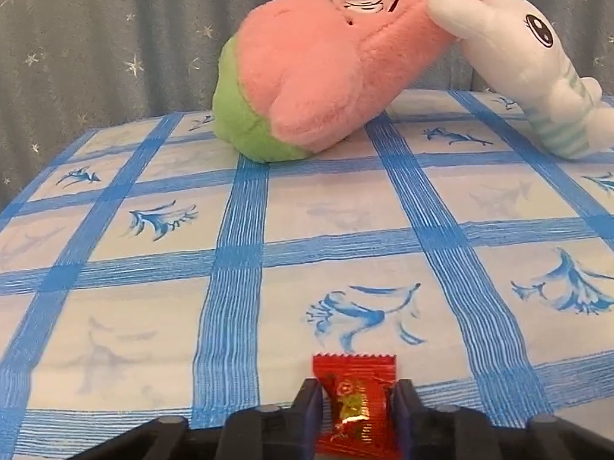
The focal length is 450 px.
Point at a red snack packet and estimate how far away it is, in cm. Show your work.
Pixel: (356, 384)
Edges: (354, 354), (358, 457)
Size in the image = sqrt((358 - 354)**2 + (457 - 354)**2) = 103 px
Physical size ~ 3.6 cm
Distance from the camera = focal length * physical size / size in the image = 450 * 3.6 / 103 = 15.7 cm
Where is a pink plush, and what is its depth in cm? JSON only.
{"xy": [320, 62], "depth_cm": 26.5}
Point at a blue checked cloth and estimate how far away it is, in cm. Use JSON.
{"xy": [161, 271], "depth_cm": 23.3}
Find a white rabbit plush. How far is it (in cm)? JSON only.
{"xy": [508, 40], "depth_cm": 26.6}
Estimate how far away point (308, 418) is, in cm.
10.7
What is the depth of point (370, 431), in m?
0.139
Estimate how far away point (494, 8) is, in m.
0.266
